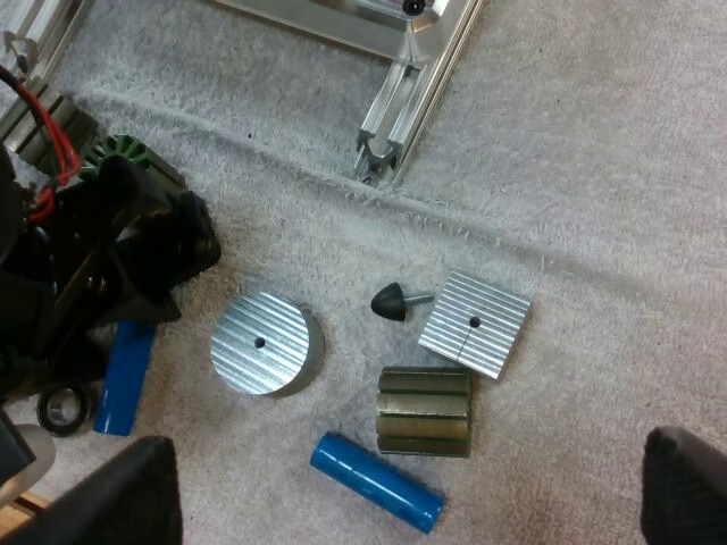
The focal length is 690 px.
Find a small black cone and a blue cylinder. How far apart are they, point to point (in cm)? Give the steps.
Small black cone: at (390, 305), depth ≈ 33.9 cm
Blue cylinder: at (336, 457), depth ≈ 32.2 cm
Gap across the image ≈ 7.4 cm
Depth gap = 33.9 − 32.2 = 1.7 cm
Distance = √(gap across the image² + depth gap²) = √(7.4² + 1.7²) = 7.6 cm
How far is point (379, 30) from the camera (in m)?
0.340
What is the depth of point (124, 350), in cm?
35.0
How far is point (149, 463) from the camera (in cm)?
9.4
